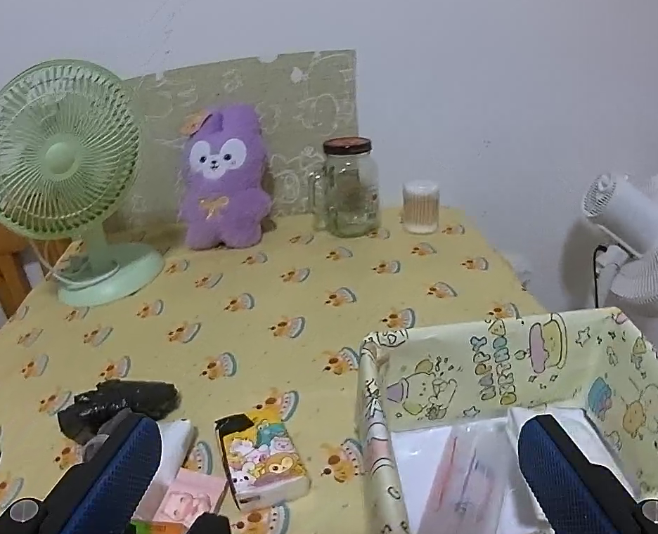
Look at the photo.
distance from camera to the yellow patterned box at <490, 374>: 27.4 centimetres
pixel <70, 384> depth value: 38.2 centimetres
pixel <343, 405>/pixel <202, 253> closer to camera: pixel <343, 405>
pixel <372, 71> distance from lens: 65.5 centimetres
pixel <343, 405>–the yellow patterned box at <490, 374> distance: 12.8 centimetres
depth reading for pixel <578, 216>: 79.2 centimetres
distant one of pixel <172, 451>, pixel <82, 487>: pixel <172, 451>
